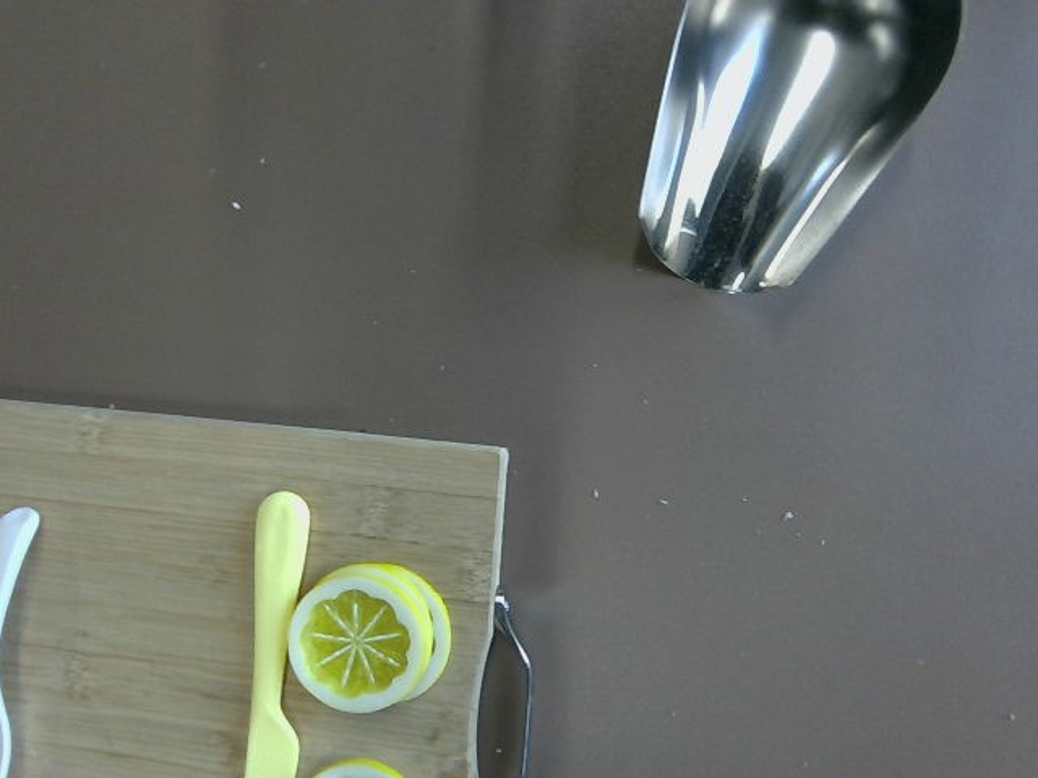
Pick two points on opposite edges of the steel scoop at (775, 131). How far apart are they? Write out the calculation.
True size: about 8.9 cm
Opposite edges: (660, 106), (890, 156)
Apparent size = sqrt((890 - 660)^2 + (156 - 106)^2) = 235 px
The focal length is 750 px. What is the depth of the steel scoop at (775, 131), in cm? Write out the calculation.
Depth = focal length * true size / apparent size = 750 * 8.9 / 235 = 28.4 cm
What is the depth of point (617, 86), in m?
0.320
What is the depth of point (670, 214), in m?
0.302
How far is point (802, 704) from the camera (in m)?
0.316
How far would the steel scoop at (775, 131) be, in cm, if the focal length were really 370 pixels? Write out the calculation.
Depth = focal length * true size / apparent size = 370 * 8.9 / 235 = 14.0 cm
